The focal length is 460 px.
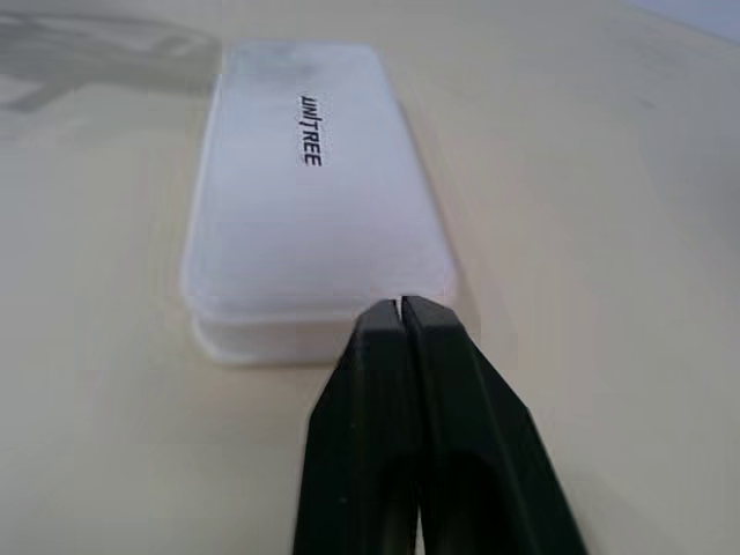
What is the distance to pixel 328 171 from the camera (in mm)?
144

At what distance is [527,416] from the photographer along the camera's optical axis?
0.208 feet

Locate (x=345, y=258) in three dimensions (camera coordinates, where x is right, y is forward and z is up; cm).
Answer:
(-0.5, 12.1, 0.5)

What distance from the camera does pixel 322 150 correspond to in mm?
152

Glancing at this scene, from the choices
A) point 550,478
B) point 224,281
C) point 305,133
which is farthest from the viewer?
point 305,133

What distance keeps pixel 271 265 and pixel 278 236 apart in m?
0.010

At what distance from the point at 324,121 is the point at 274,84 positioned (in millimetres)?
34

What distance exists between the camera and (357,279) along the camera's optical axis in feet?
0.382

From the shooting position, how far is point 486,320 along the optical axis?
14.5 cm

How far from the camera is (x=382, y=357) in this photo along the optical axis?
0.227ft

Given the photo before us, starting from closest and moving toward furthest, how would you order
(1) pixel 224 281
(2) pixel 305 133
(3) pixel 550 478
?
(3) pixel 550 478, (1) pixel 224 281, (2) pixel 305 133

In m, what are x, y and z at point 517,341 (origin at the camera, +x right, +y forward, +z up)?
(0.047, 0.141, -0.020)

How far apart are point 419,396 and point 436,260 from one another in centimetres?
6.4

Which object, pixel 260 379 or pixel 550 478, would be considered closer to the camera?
pixel 550 478

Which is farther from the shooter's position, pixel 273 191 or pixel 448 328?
pixel 273 191

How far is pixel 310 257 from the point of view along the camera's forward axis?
4.71 inches

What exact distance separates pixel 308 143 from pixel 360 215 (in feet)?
0.129

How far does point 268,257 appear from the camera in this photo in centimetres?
11.8

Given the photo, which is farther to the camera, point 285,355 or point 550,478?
point 285,355

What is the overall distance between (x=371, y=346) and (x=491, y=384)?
1.9 centimetres

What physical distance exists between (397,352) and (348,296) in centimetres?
4.4

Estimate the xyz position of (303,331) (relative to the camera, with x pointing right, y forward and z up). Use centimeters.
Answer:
(-1.5, 11.3, -1.3)

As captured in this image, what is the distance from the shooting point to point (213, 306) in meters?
0.109
